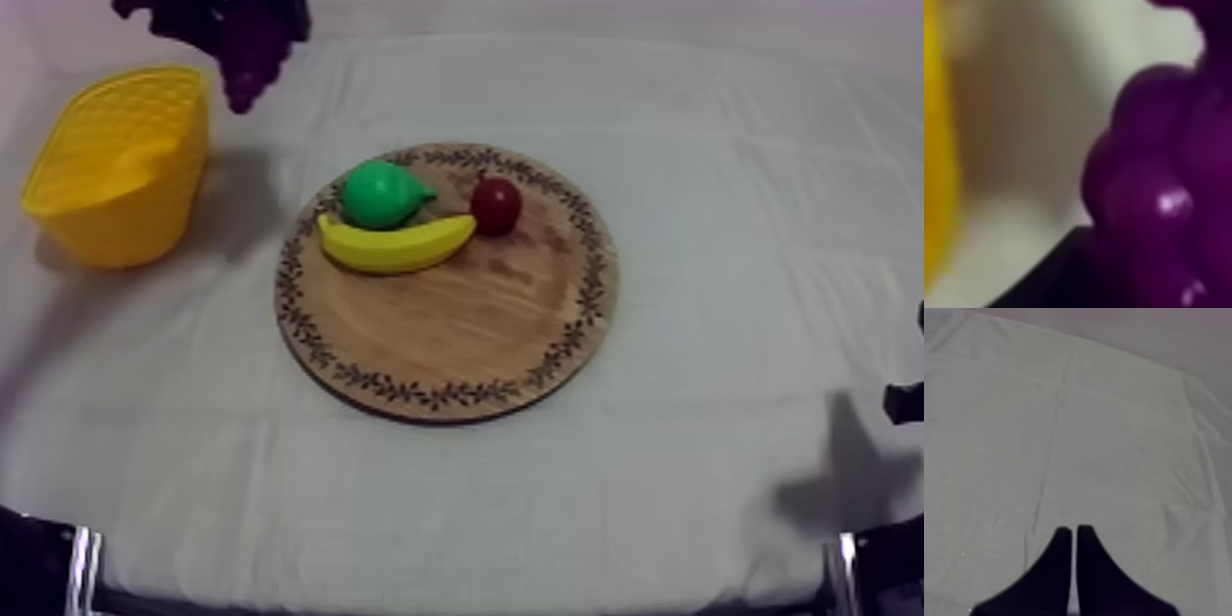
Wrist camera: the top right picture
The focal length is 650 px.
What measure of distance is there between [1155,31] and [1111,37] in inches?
1.00

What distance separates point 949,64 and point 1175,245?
11.85 inches

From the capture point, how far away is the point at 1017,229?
38.7 cm

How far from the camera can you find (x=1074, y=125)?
0.378 meters

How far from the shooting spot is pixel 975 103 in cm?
38.4

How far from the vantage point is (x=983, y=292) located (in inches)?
15.46

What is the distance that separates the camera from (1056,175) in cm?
38.1

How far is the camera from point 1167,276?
0.350 feet

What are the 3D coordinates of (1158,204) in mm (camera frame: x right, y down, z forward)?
(13, 8, 105)

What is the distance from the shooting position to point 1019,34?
377 millimetres

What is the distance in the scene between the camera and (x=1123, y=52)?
37.1 cm

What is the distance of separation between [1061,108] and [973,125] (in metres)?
0.054

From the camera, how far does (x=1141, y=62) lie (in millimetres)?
370

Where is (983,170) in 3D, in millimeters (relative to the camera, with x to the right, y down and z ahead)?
(-56, 10, 386)

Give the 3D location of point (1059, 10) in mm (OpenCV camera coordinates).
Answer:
(-12, -82, 373)
